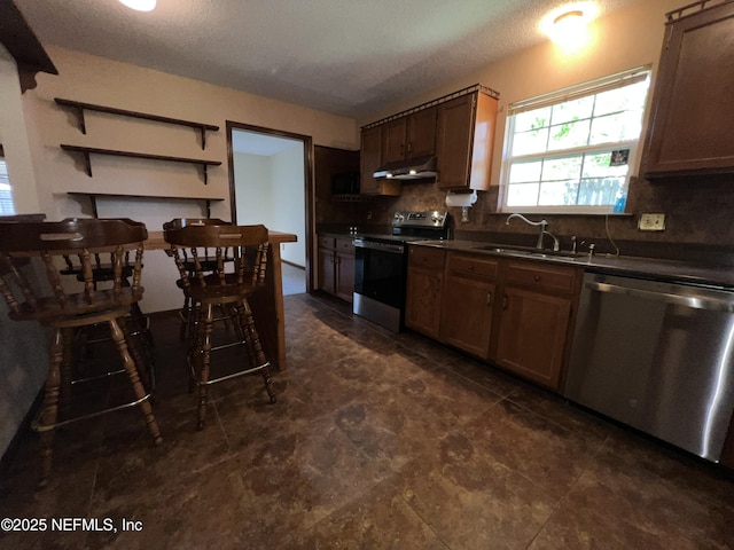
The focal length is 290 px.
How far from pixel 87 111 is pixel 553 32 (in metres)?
3.93

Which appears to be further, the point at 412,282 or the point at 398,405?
the point at 412,282

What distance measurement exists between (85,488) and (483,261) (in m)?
2.43

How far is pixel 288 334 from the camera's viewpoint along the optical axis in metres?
2.79

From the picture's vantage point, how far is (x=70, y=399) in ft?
5.49

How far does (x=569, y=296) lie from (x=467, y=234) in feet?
4.33

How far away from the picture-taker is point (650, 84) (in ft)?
6.12

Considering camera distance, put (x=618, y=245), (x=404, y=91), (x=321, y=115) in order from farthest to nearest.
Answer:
(x=321, y=115), (x=404, y=91), (x=618, y=245)

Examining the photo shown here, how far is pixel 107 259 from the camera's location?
2.73 meters

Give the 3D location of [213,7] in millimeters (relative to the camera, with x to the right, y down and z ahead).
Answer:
(-1031, -1803, 1974)

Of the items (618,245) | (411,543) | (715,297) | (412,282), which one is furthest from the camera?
(412,282)

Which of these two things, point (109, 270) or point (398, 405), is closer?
point (398, 405)

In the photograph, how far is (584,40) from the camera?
2127 mm

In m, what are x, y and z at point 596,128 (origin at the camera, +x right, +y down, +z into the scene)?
(1.69, -1.08, 2.16)

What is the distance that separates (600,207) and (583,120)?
0.69 m

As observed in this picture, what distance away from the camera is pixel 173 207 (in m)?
3.19

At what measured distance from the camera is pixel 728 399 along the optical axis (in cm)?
129

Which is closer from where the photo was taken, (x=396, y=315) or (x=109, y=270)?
(x=109, y=270)

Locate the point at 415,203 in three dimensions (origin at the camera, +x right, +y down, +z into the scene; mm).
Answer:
(579, -851, 3480)

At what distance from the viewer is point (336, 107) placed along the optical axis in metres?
3.83

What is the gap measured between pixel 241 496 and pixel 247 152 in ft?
22.6

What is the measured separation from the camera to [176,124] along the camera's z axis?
302cm

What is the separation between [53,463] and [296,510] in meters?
1.14
